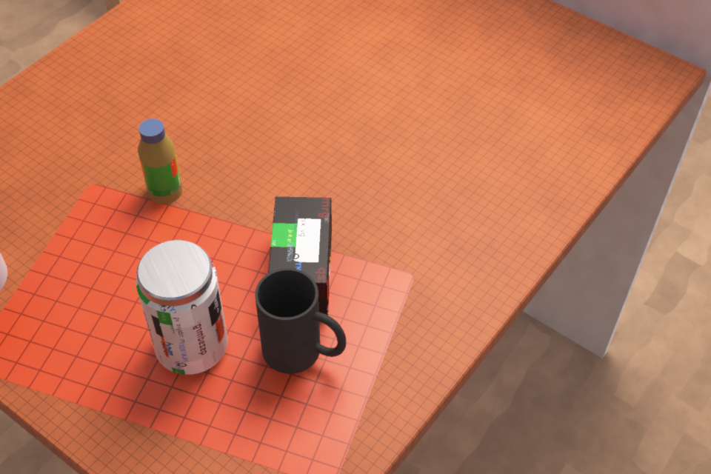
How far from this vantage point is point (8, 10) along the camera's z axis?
2.737m

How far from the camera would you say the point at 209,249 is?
1.228 metres

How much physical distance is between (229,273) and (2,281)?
0.889 feet

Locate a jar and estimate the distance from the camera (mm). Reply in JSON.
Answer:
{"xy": [182, 306], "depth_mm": 1013}

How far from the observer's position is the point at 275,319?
1.035 metres

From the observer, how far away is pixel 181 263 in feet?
3.370

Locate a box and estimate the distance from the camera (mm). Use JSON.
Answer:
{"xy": [304, 240], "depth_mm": 1147}

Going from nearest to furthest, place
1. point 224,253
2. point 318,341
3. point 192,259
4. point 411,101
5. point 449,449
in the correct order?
point 192,259
point 318,341
point 224,253
point 411,101
point 449,449

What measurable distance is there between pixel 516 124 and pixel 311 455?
566 millimetres

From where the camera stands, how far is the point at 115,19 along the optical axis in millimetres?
1499

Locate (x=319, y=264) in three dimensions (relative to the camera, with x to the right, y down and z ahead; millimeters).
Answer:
(-41, 31, 1126)

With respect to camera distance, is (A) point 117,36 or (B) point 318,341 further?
(A) point 117,36

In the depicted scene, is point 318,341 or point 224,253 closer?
point 318,341

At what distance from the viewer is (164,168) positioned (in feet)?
4.013

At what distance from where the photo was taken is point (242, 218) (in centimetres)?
125.9

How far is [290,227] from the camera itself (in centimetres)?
116.0

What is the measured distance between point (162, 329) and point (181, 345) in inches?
1.29

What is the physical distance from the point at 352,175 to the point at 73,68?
1.485 feet

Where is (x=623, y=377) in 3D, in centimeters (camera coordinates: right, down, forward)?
(55.0, 28.9, 203.0)
